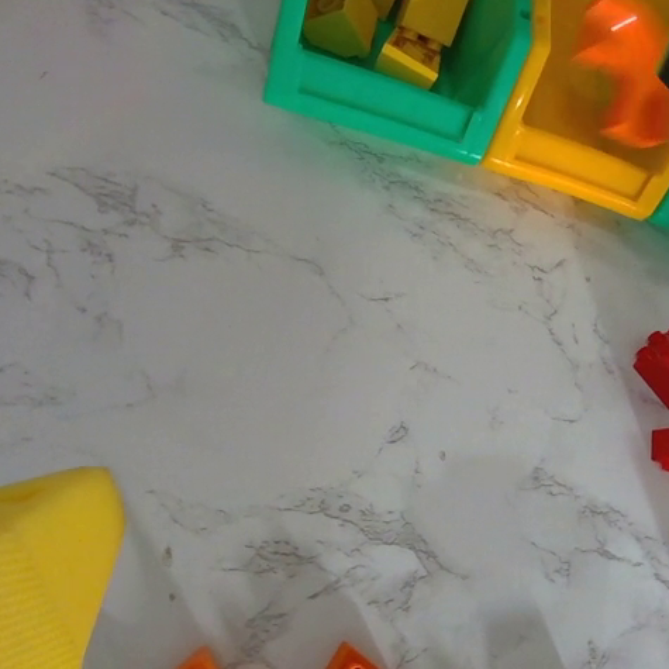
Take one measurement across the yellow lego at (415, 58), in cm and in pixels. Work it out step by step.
Real size ≈ 3.2 cm
Endpoints: (384, 46), (439, 68)
Size in the image = √((439 - 384)² + (68 - 46)²) = 59 px
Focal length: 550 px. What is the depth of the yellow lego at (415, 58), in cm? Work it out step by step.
Depth = focal length · real size / size in the image = 550 · 3.2 / 59 = 29.8 cm
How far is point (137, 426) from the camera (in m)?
0.236
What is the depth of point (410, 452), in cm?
27.9
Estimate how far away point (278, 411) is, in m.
0.259
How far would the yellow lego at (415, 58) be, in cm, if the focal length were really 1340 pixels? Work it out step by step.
Depth = focal length · real size / size in the image = 1340 · 3.2 / 59 = 72.7 cm
